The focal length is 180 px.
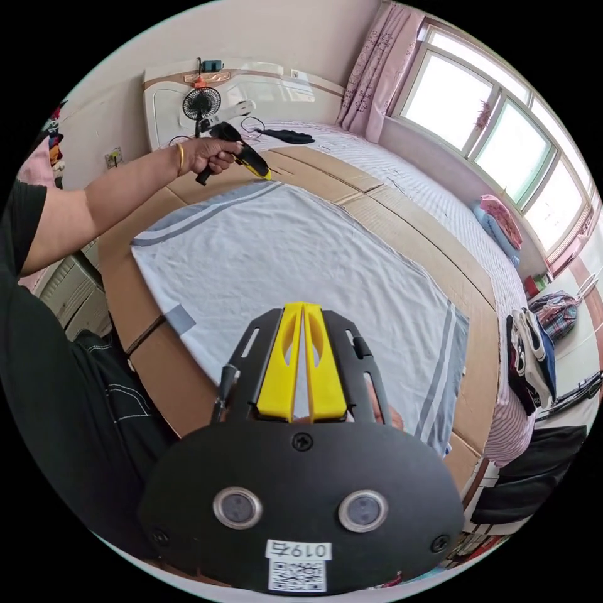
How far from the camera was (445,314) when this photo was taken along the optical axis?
0.428 meters

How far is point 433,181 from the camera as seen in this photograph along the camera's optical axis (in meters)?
1.679

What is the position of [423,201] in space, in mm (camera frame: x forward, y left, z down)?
(1041, -926, -803)

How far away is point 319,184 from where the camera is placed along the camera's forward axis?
65.8cm

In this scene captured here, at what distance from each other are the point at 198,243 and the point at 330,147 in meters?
1.580

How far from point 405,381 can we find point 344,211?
54.0 centimetres

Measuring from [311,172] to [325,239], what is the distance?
532 millimetres

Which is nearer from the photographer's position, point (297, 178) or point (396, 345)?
point (396, 345)

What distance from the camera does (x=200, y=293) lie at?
32.1 centimetres

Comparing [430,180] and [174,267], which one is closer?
[174,267]

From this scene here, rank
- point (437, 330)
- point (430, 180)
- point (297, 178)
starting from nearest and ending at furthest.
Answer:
1. point (437, 330)
2. point (297, 178)
3. point (430, 180)

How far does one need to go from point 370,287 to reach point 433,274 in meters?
0.327

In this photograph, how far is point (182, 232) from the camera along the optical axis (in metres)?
0.379

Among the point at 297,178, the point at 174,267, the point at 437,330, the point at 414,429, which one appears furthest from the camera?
the point at 297,178

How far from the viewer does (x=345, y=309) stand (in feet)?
1.209

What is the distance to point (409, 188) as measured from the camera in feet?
3.644

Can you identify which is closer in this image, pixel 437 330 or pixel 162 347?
pixel 162 347

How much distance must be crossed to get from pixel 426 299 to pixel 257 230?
509 mm

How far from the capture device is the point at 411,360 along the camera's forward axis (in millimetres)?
341

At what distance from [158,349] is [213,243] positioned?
10.68 inches

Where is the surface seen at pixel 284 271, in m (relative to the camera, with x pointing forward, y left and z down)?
(0.383, 0.044, -0.073)

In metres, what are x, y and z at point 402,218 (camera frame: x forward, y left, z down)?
(0.674, -0.449, -0.395)

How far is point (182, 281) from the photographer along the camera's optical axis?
0.322 metres
